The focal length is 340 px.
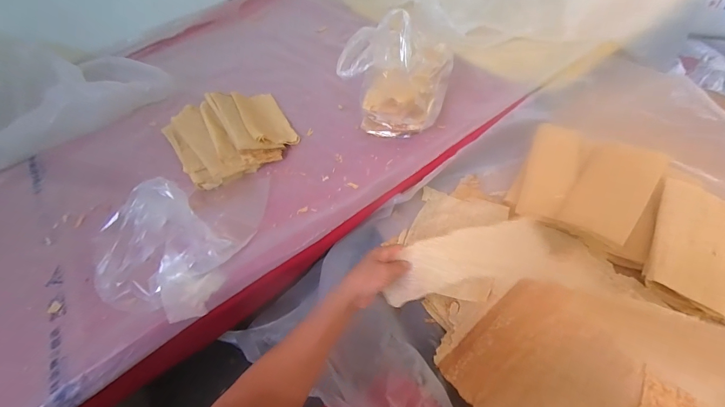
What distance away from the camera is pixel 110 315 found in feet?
1.931

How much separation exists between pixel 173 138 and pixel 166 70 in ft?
1.025

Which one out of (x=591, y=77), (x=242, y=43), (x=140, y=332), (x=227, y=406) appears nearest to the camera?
(x=227, y=406)

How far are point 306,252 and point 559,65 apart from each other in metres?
0.816

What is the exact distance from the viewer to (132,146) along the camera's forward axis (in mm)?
1008

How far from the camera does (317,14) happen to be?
48.57 inches

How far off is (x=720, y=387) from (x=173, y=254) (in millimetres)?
818

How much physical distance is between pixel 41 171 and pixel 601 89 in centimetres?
149.5

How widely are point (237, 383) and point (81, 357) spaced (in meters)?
0.330

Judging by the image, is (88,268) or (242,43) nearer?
(88,268)

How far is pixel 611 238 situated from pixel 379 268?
445 millimetres

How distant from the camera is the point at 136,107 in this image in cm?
95.3

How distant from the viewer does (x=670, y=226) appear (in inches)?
24.16

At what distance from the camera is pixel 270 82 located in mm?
994

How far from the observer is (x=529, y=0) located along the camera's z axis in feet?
3.453

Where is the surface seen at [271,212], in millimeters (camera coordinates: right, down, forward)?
(-184, 18, 690)

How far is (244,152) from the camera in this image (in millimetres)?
738

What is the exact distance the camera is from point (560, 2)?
1.024 metres

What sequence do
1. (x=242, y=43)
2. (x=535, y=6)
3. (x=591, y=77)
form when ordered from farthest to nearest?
(x=242, y=43), (x=535, y=6), (x=591, y=77)

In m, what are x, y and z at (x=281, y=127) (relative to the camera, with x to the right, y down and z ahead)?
(-0.196, -0.186, 0.828)

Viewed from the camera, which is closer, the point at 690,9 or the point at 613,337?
the point at 613,337

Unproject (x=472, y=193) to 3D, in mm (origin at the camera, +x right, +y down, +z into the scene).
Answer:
(263, -24, 814)

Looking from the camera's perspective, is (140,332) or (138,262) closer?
(140,332)
